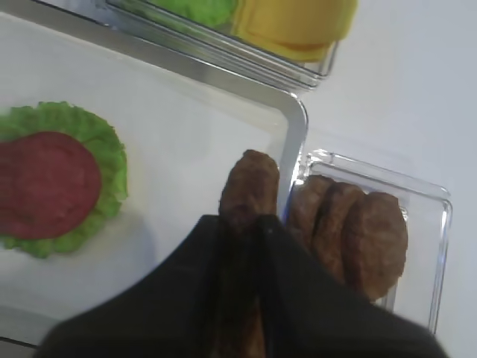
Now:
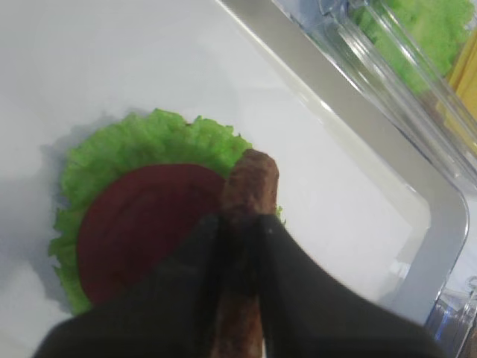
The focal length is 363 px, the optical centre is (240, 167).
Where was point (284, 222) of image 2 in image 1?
[148, 157]
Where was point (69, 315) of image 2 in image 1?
[5, 249]
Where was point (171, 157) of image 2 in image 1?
[31, 133]
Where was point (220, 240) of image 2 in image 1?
on the gripper
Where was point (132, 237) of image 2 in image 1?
[12, 185]
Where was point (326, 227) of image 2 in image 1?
[188, 152]
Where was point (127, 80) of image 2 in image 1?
[1, 98]
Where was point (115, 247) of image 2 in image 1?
[3, 193]
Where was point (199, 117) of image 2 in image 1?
[41, 102]
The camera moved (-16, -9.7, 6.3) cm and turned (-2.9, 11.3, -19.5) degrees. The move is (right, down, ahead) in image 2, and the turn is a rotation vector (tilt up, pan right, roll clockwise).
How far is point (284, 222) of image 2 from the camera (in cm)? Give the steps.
Same point in image 1: (148, 157)
Lens distortion: small
Without the rotation = (148, 157) rotated by (2.9, -11.3, 19.5) degrees = (80, 92)
Disparity in x = 80 - 284 = -204 px
Pixels from centre = 80 - 240 = -160 px
Depth = (focal length * move right - pixels from centre * move ahead) / disparity = (363 * (-16) - (-160) * 6.3) / (-204) = (-5808 - (-1008)) / (-204) = -4800 / (-204) = 23.5 cm
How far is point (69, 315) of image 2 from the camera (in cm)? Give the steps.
Same point in image 1: (5, 249)
Lens distortion: small
Without the rotation = (5, 249) rotated by (2.9, -11.3, 19.5) degrees = (-125, 132)
Disparity in x = -125 - 69 = -194 px
Pixels from centre = -125 - 240 = -365 px
Depth = (focal length * move right - pixels from centre * move ahead) / disparity = (363 * (-16) - (-365) * 6.3) / (-194) = (-5808 - (-2299.5)) / (-194) = -3508.5 / (-194) = 18.1 cm
